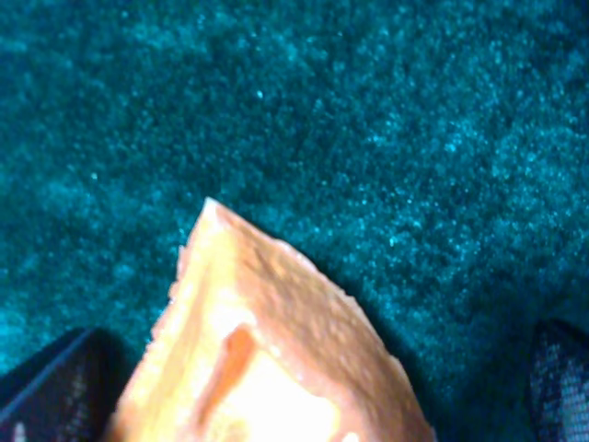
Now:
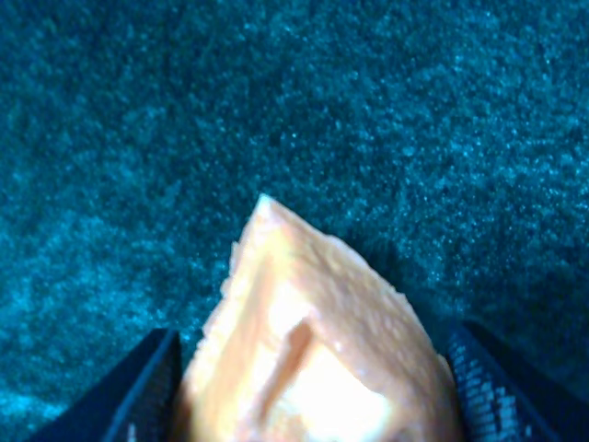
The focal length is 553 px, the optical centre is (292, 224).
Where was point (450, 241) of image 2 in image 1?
out of view
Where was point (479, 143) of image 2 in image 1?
out of view
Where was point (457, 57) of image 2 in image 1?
out of view
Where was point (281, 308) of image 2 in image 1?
moved
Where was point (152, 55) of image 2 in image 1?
out of view
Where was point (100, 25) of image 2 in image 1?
out of view
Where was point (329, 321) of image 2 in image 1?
moved
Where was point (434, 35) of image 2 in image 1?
out of view
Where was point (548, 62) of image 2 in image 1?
out of view
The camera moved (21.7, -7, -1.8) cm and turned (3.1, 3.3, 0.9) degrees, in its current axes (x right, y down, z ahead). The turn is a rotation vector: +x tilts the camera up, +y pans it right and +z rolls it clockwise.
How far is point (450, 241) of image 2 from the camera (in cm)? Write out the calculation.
Match in image 1: out of view, so can't triangulate
Depth ≈ 14.9 cm
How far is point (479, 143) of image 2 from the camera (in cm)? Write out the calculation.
Match in image 1: out of view, so can't triangulate
Depth ≈ 14.4 cm
